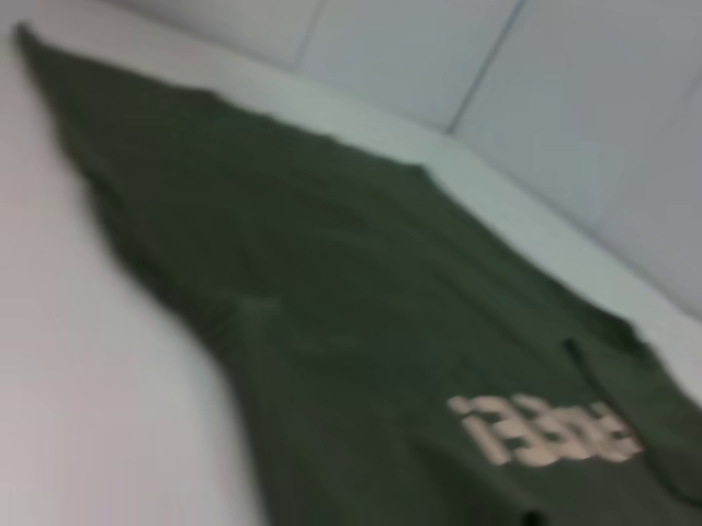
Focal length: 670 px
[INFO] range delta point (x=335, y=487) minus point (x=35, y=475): 5.6 centimeters
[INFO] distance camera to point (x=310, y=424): 30.5 centimeters
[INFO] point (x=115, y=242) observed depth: 37.3 centimeters
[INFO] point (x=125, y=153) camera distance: 48.5 centimeters
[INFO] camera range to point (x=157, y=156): 51.2 centimeters
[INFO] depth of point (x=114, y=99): 57.4 centimeters
